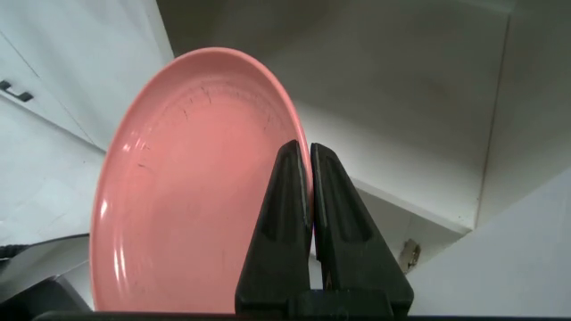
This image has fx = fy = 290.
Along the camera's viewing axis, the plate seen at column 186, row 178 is 180 millimeters out.
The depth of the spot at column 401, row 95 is 450 millimeters.
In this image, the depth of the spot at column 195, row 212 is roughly 172 millimeters.
